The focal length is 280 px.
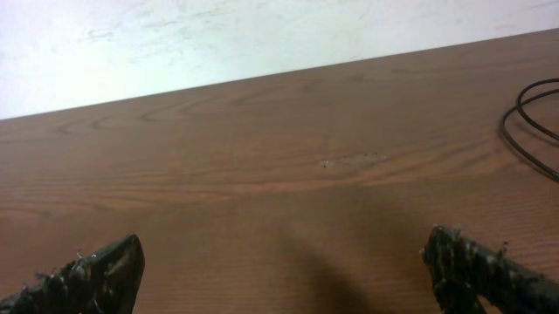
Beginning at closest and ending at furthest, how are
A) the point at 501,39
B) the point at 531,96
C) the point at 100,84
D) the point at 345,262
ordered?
1. the point at 345,262
2. the point at 531,96
3. the point at 501,39
4. the point at 100,84

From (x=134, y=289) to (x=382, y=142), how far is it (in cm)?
34.1

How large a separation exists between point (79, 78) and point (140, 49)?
0.180 meters

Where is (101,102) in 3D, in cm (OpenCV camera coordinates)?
(-42.2, -12.9, 67.8)

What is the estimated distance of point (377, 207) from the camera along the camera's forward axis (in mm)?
294

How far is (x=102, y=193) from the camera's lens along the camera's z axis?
1.317ft

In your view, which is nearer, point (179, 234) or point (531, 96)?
point (179, 234)

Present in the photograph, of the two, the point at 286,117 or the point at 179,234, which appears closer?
the point at 179,234

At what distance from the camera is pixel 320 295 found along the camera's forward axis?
0.776 feet

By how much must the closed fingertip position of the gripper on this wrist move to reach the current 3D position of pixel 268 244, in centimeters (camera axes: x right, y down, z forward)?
(-0.8, 5.5, 19.0)

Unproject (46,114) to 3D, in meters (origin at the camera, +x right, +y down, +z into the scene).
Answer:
(-0.567, -0.102, 0.691)

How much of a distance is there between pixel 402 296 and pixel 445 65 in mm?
432

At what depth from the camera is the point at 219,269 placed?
27.3 cm

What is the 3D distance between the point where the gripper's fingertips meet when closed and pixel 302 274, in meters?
0.176

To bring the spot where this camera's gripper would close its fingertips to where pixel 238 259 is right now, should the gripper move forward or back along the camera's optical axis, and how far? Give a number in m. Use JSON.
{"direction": "forward", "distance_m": 0.183}

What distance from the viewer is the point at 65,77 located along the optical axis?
644 millimetres

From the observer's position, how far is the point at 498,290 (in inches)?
2.54

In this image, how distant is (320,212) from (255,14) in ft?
1.368

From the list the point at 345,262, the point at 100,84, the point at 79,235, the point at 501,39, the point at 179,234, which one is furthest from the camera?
the point at 100,84

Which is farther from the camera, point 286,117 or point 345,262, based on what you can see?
point 286,117

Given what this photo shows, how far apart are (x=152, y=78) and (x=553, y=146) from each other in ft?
2.253

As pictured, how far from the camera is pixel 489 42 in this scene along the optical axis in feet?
1.755

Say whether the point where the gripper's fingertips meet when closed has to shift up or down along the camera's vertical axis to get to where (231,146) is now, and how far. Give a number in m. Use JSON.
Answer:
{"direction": "up", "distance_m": 0.048}

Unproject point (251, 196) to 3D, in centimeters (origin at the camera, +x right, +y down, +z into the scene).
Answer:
(-3.1, 4.9, 34.0)

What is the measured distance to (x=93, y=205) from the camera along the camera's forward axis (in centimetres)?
38.4

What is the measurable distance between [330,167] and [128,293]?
0.291 m

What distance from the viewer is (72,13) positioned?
1.828 ft
